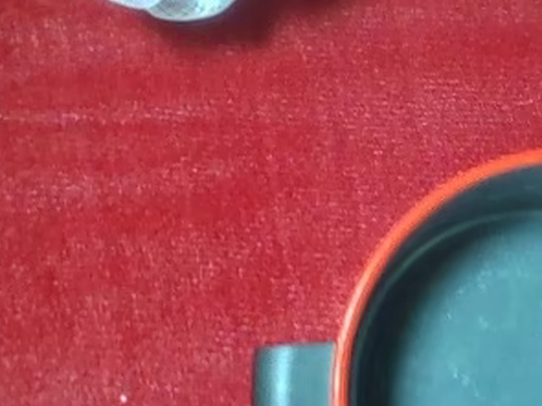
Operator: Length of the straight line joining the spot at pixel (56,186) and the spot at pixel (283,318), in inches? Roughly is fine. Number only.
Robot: 4
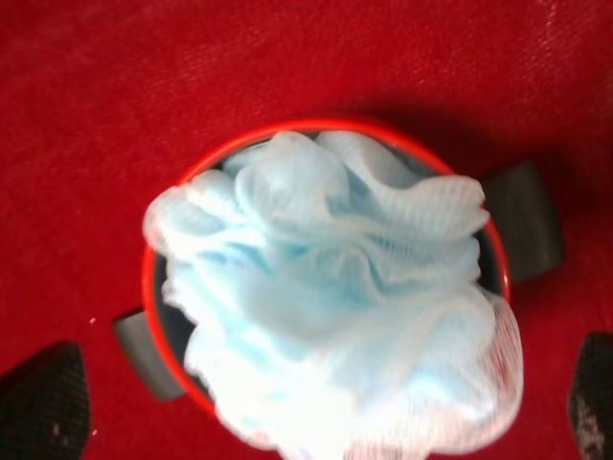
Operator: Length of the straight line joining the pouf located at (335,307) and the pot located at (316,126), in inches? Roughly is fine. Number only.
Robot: 3
